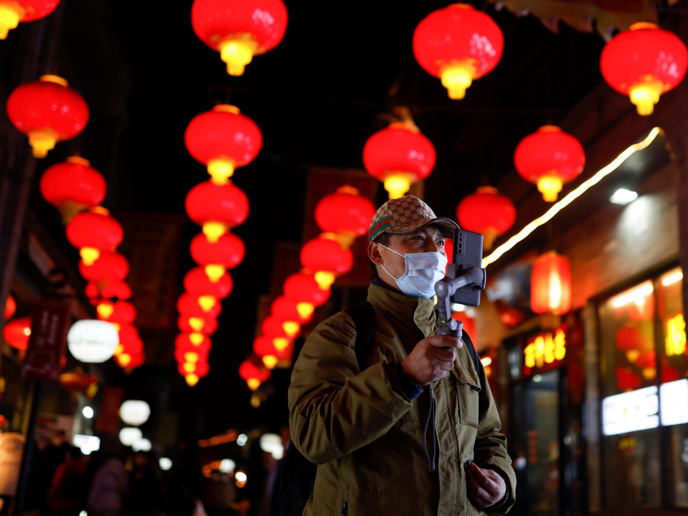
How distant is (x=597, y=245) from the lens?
11.5 meters

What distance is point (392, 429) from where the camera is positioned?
2.50 meters

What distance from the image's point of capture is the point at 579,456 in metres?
11.0

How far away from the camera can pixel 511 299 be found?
13.2 meters

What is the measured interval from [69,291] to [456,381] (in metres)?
19.0

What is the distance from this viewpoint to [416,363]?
89.0 inches

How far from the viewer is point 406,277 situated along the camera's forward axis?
2.75 meters

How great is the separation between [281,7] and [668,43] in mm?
3378

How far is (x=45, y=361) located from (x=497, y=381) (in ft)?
27.4

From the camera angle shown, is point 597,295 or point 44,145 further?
point 597,295

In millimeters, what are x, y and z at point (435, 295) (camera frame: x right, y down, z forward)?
(347, 145, 2865)

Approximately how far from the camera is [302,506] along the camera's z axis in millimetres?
2741

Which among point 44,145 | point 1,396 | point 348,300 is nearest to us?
point 44,145

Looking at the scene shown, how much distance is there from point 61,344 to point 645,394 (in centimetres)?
841

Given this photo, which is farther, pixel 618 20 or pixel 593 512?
pixel 593 512

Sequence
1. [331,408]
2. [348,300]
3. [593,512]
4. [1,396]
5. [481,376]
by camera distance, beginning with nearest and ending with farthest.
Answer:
[331,408]
[481,376]
[593,512]
[1,396]
[348,300]

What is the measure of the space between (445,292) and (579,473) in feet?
32.3

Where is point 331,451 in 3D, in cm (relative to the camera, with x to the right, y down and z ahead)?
(-4, 60, 234)

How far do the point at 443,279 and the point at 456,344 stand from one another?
21cm

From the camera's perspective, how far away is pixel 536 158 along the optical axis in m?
8.04

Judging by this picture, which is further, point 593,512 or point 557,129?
point 593,512

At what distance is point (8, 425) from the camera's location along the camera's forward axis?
56.1ft

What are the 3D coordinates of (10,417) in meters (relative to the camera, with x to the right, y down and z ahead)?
(-7.72, 3.70, 17.36)
